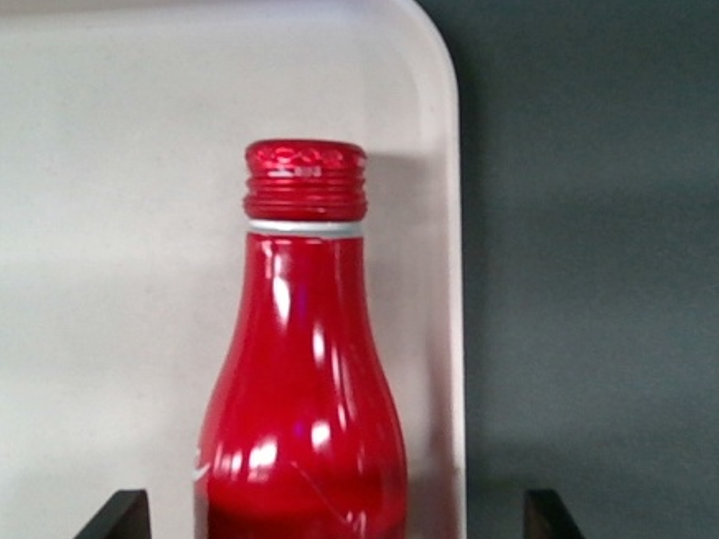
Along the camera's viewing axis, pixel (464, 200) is 180 millimetres out.
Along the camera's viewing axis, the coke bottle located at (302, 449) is 137 millimetres out.
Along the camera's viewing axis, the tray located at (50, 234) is 188 millimetres out.
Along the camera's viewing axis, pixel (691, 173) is 176 millimetres out.
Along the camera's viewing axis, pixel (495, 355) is 184 millimetres out.
